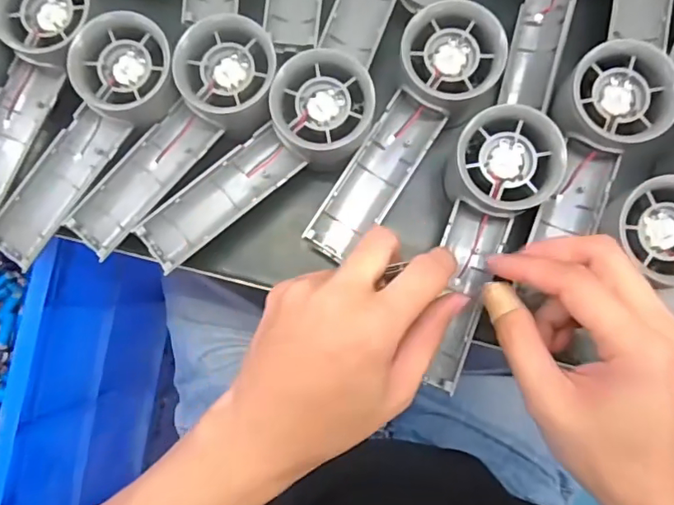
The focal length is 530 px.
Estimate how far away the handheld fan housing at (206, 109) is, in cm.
30.9
